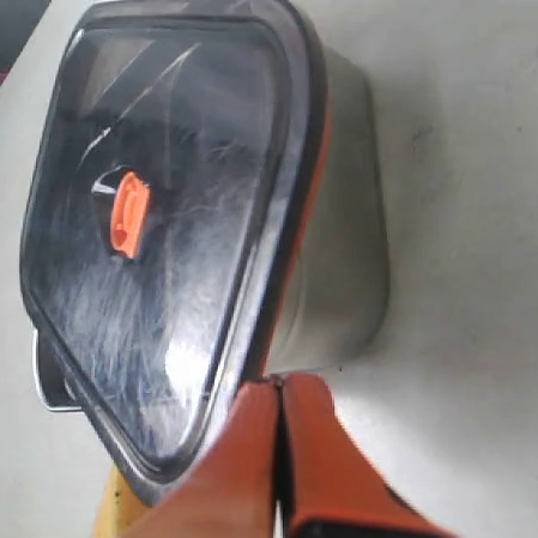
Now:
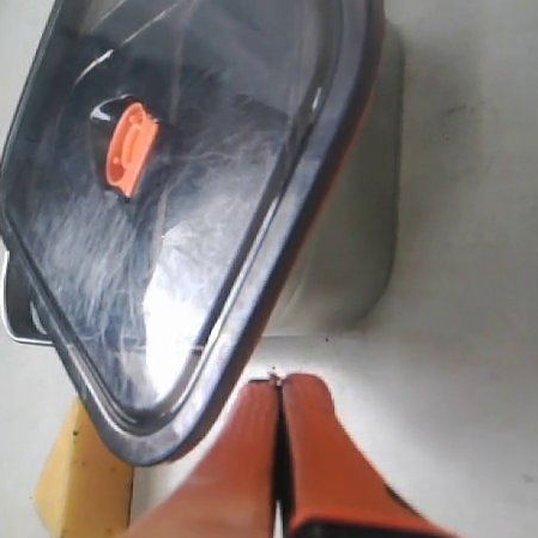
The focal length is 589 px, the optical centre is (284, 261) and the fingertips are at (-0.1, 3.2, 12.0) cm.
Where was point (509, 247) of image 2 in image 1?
[491, 254]
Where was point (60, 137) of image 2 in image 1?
[70, 213]
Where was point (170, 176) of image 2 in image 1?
[165, 234]
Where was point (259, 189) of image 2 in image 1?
[241, 233]
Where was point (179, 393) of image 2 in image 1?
[194, 436]
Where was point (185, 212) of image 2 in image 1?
[180, 265]
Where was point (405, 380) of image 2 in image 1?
[417, 398]
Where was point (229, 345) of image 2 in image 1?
[232, 382]
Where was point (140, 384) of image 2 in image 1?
[161, 432]
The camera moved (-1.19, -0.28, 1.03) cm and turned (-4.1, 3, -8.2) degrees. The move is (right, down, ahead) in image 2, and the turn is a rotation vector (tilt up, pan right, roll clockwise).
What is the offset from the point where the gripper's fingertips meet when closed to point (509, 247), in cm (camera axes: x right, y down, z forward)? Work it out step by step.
Match in image 1: (491, 254)
Lens distortion: small
With the camera's turn undone = (491, 254) rotated by (4.1, -3, 8.2) degrees = (459, 239)
Disparity in x = 459 - 509 = -50 px
Pixels from centre = 459 - 284 = 175 px
Depth = (focal length * move right - pixels from centre * move ahead) / disparity = (589 * (-1.19) - 175 * 1.03) / (-50) = (-700.91 - 180.25) / (-50) = -881.16 / (-50) = 17.6 cm
Right of the camera = (x - centre x) * depth / focal length = (509 - 284) * 17.6 / 589 = 6.7 cm
Down from the camera = (y - centre y) * depth / focal length = (247 - 261) * 17.6 / 589 = -0.4 cm
From the fingertips = (right, down, depth) - fingertips = (6.7, -0.4, 17.6) - (-0.1, 3.2, 12.0) = (6.8, -3.6, 5.6) cm
Would closing now pinch that exact spot? no
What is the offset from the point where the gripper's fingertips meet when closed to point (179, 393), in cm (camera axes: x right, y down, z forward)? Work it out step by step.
Match in image 1: (194, 436)
Lens distortion: small
With the camera's turn undone = (194, 436) rotated by (4.1, -3, 8.2) degrees = (143, 376)
Disparity in x = 143 - 179 = -36 px
Pixels from centre = 143 - 284 = -141 px
Depth = (focal length * move right - pixels from centre * move ahead) / disparity = (589 * (-1.19) - (-141) * 1.03) / (-36) = (-700.91 - (-145.23)) / (-36) = -555.68 / (-36) = 15.4 cm
Right of the camera = (x - centre x) * depth / focal length = (179 - 284) * 15.4 / 589 = -2.7 cm
Down from the camera = (y - centre y) * depth / focal length = (393 - 261) * 15.4 / 589 = 3.5 cm
From the fingertips = (right, down, depth) - fingertips = (-2.7, 3.5, 15.4) - (-0.1, 3.2, 12.0) = (-2.6, 0.3, 3.4) cm
Would closing now pinch that exact spot? no
